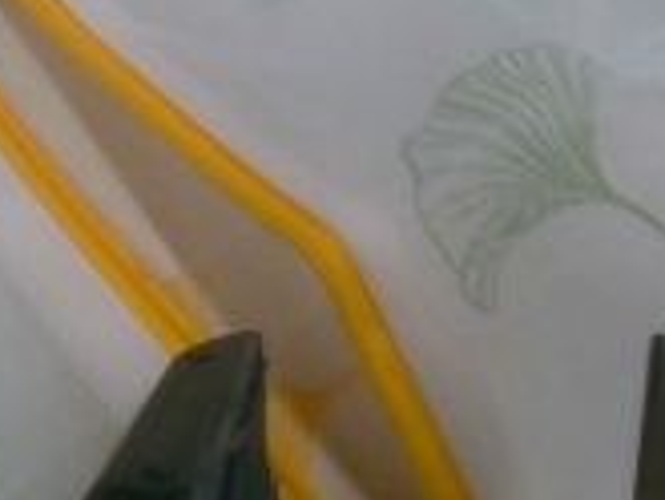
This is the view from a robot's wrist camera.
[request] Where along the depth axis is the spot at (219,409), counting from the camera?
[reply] 8.0 cm
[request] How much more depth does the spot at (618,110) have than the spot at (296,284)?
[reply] 2.9 cm
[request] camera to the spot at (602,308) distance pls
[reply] 14.8 cm
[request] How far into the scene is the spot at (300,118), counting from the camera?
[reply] 15.1 cm
